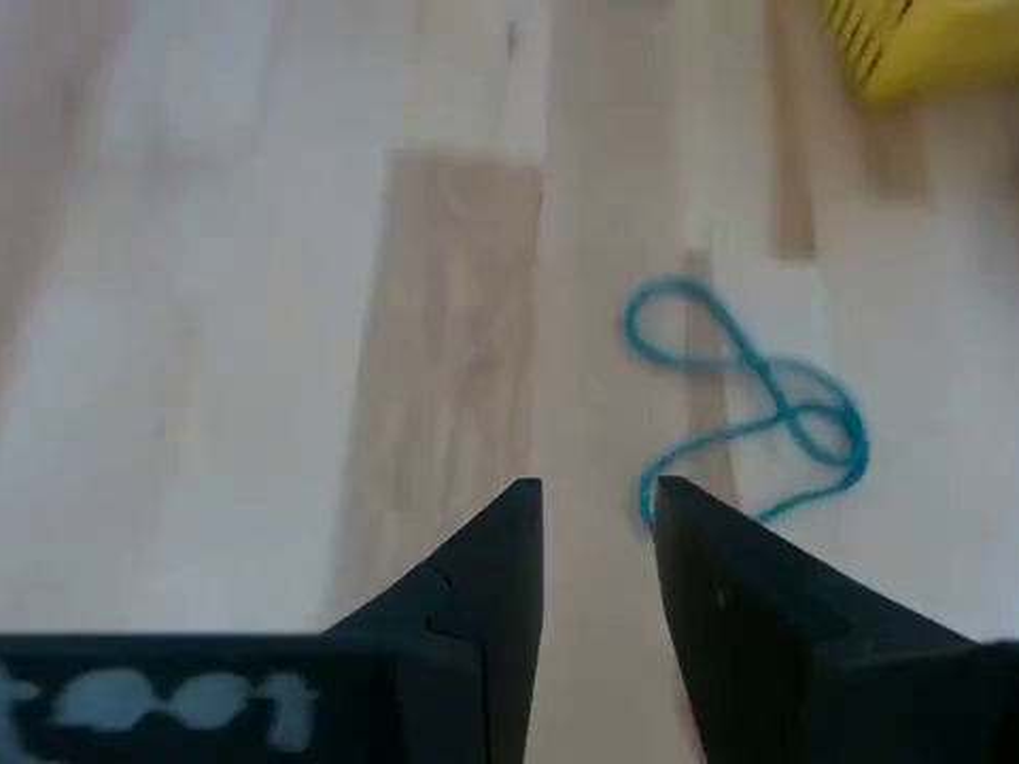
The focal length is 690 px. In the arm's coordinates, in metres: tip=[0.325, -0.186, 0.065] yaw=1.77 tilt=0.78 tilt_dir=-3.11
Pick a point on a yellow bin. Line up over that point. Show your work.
Yellow bin: at (924, 45)
Where the gripper would land: (544, 575)
Offset right in the image ≈ 0.114 m
Offset up in the image ≈ 0.156 m
Image right, in the arm's axes = (cos(yaw), sin(yaw)) = (cos(1.77), sin(1.77)) = (-0.198, 0.980)
Image up, in the arm's axes = (-sin(yaw), cos(yaw)) = (-0.980, -0.198)
Move = offset right × image right + offset up × image up = 0.114 × (-0.198, 0.980) + 0.156 × (-0.980, -0.198) = (-0.175, 0.081) m
Target = tip + move = (0.325, -0.186) + (-0.175, 0.081) = (0.150, -0.105) m
Distance to move = √((-0.175)² + 0.081²) = 0.193 m
Lined up before moving (within 0.02 m)? 0.193 ≥ 0.02, so no
